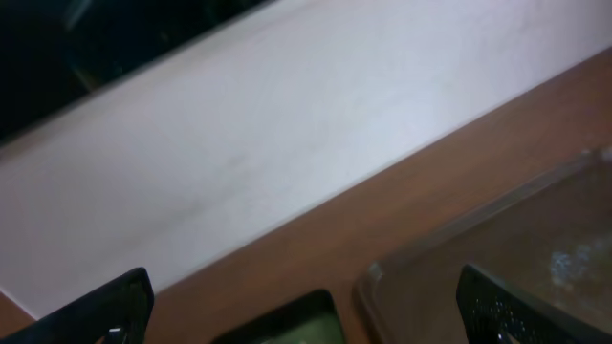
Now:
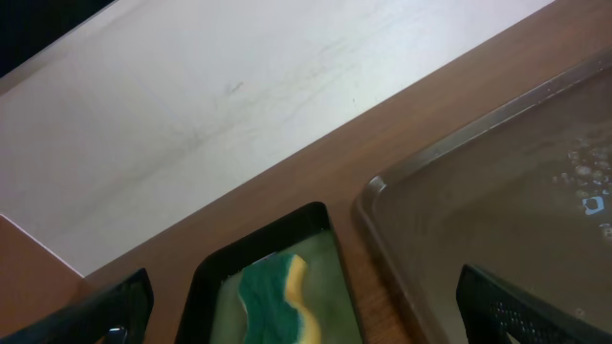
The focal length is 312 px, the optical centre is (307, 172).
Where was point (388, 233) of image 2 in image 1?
[390, 325]
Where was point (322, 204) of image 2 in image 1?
[327, 292]
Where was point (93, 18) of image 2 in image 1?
[109, 93]
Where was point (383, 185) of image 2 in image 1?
[381, 274]
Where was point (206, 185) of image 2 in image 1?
[202, 248]
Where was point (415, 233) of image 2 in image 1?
[415, 329]
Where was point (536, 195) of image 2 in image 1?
hidden
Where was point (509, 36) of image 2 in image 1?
[485, 124]
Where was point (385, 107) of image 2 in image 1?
[377, 181]
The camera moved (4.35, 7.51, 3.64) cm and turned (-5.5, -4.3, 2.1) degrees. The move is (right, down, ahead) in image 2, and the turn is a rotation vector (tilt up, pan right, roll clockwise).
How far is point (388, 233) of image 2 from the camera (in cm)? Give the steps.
Same point in image 1: (390, 325)
Lens distortion: small
Corrected for the turn = (390, 325) rotated by (5.5, 4.3, -2.1) degrees = (417, 289)
Shift in y = 289 − 233 = 56 px
Pixels from centre = 289 − 172 = 117 px
Depth = (focal length × move down − pixels from centre × move ahead) / shift = (312 × 7.51 − 117 × 3.64) / 56 = (2343.12 − 425.88) / 56 = 1917.24 / 56 = 34.2 cm
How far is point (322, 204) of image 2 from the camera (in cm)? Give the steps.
Same point in image 1: (327, 292)
Lens distortion: small
Corrected for the turn = (327, 292) rotated by (5.5, 4.3, -2.1) degrees = (353, 258)
Shift in y = 258 − 204 = 54 px
Pixels from centre = 258 − 172 = 86 px
Depth = (focal length × move down − pixels from centre × move ahead) / shift = (312 × 7.51 − 86 × 3.64) / 54 = (2343.12 − 313.04) / 54 = 2030.08 / 54 = 37.6 cm
